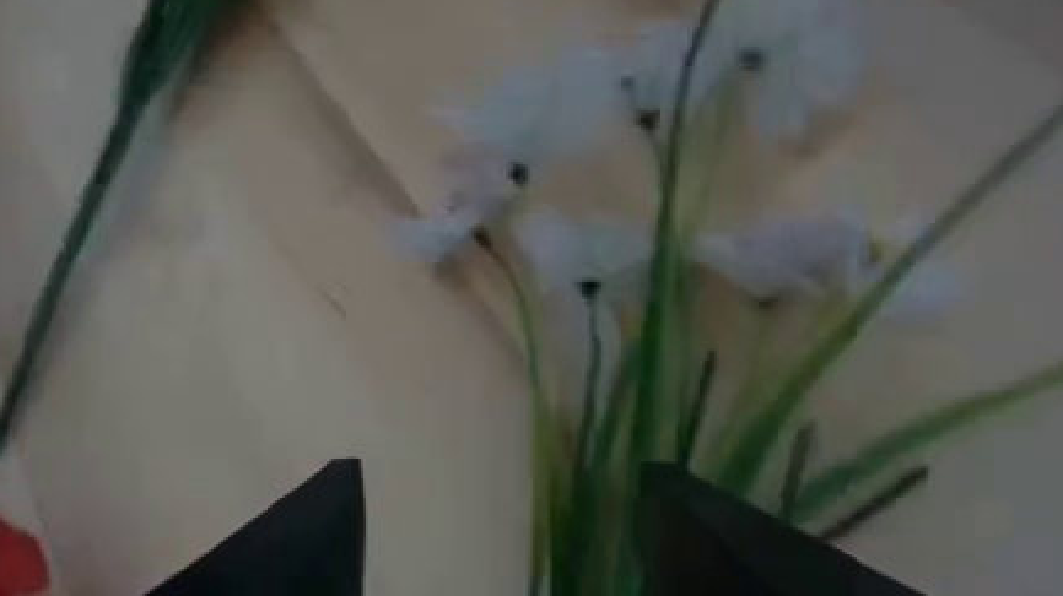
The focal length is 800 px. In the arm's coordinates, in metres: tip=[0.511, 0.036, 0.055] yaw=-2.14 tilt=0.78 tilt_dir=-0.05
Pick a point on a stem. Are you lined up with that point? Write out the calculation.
Stem: at (121, 133)
Spot straight below the gripper: (613, 524)
Offset right in the image ~ -0.145 m
Offset up in the image ~ 0.125 m
Image right, in the arm's axes = (cos(yaw), sin(yaw)) = (cos(-2.14), sin(-2.14)) = (-0.539, -0.842)
Image up, in the arm's axes = (-sin(yaw), cos(yaw)) = (0.842, -0.539)
Move = offset right * image right + offset up * image up = -0.145 * (-0.539, -0.842) + 0.125 * (0.842, -0.539) = (0.183, 0.055) m
New position = tip + move = (0.511, 0.036) + (0.183, 0.055) = (0.694, 0.091) m
Distance to move = sqrt(0.183**2 + 0.055**2) = 0.191 m
Lined up (within 0.02 m)? 0.191 >= 0.02, so no
